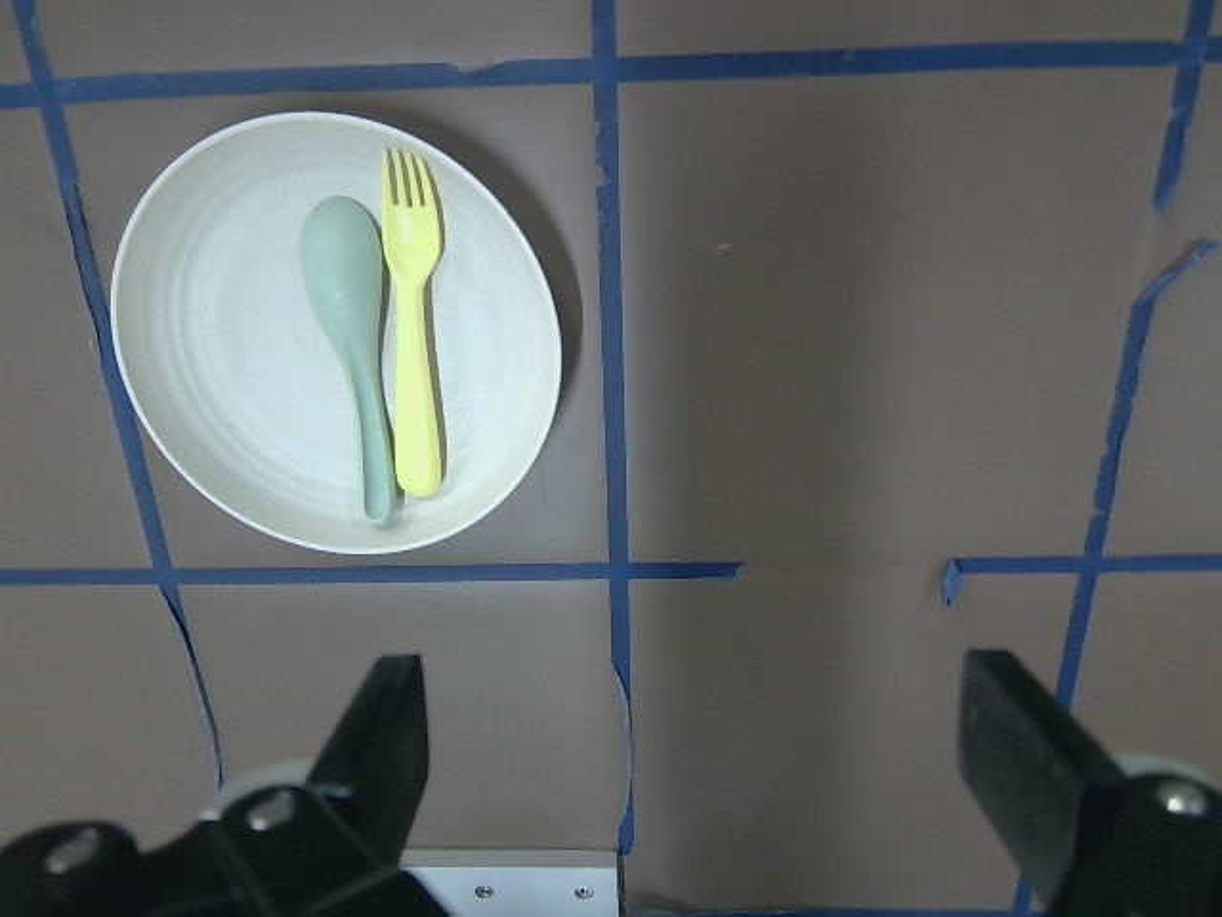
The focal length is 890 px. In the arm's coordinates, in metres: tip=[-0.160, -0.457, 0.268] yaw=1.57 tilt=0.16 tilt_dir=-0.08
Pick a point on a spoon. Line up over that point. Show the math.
Spoon: pixel (340, 247)
Spot straight below the gripper: (670, 330)
Error right in the image: about -0.142 m
Error up in the image: about 0.041 m
Image right, in the arm's axes = (cos(yaw), sin(yaw)) = (cos(1.57), sin(1.57)) = (0.001, 1.000)
Image up, in the arm's axes = (-sin(yaw), cos(yaw)) = (-1.000, 0.001)
Move = error right * image right + error up * image up = -0.142 * (0.001, 1.000) + 0.041 * (-1.000, 0.001) = (-0.041, -0.142) m
Target = tip + move = (-0.160, -0.457) + (-0.041, -0.142) = (-0.201, -0.599) m
Length of the move = sqrt((-0.041)^2 + (-0.142)^2) = 0.148 m
Lined up before moving (within 0.02 m)? 0.148 >= 0.02, so no
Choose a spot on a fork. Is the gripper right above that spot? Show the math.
Fork: pixel (409, 191)
Spot straight below the gripper: (670, 330)
Error right in the image: about -0.111 m
Error up in the image: about 0.063 m
Image right, in the arm's axes = (cos(yaw), sin(yaw)) = (cos(1.57), sin(1.57)) = (0.001, 1.000)
Image up, in the arm's axes = (-sin(yaw), cos(yaw)) = (-1.000, 0.001)
Move = error right * image right + error up * image up = -0.111 * (0.001, 1.000) + 0.063 * (-1.000, 0.001) = (-0.063, -0.111) m
Target = tip + move = (-0.160, -0.457) + (-0.063, -0.111) = (-0.223, -0.568) m
Length of the move = sqrt((-0.063)^2 + (-0.111)^2) = 0.128 m
Lined up (within 0.02 m)? 0.128 >= 0.02, so no
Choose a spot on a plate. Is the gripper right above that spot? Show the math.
Plate: pixel (235, 383)
Spot straight below the gripper: (670, 330)
Error right in the image: about -0.204 m
Error up in the image: about -0.022 m
Image right, in the arm's axes = (cos(yaw), sin(yaw)) = (cos(1.57), sin(1.57)) = (0.001, 1.000)
Image up, in the arm's axes = (-sin(yaw), cos(yaw)) = (-1.000, 0.001)
Move = error right * image right + error up * image up = -0.204 * (0.001, 1.000) + (-0.022) * (-1.000, 0.001) = (0.022, -0.204) m
Target = tip + move = (-0.160, -0.457) + (0.022, -0.204) = (-0.138, -0.661) m
Length of the move = sqrt(0.022^2 + (-0.204)^2) = 0.205 m
Lined up (within 0.02 m)? 0.205 >= 0.02, so no
